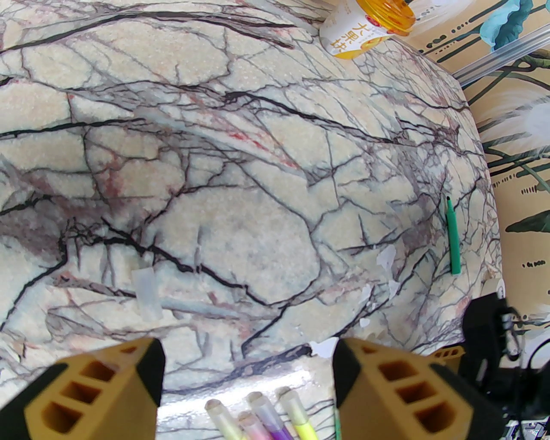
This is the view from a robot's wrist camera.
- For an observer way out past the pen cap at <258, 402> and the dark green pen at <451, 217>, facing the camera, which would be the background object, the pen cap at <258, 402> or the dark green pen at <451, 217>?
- The pen cap
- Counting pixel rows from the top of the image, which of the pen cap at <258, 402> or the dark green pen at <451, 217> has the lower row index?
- The dark green pen
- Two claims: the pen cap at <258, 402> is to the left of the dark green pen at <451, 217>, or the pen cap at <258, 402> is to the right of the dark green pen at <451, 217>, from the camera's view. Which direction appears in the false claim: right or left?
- Right
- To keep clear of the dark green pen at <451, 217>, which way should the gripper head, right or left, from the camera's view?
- Left
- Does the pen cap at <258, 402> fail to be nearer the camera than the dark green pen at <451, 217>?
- No
